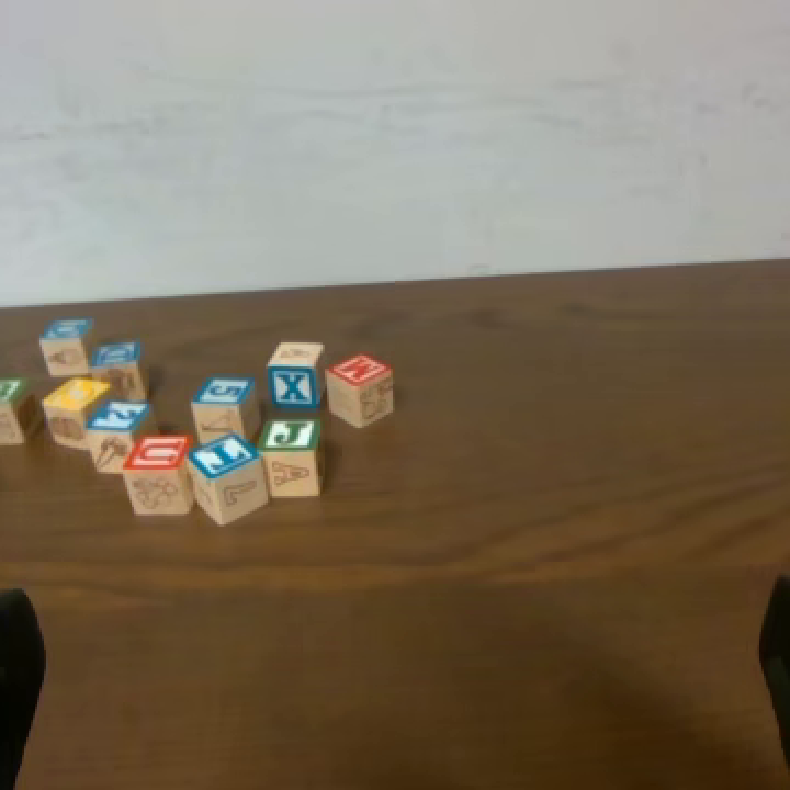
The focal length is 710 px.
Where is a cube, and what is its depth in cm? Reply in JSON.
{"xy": [159, 481], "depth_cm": 36.2}
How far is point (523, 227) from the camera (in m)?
0.599
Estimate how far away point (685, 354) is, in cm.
48.1
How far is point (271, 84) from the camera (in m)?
0.535
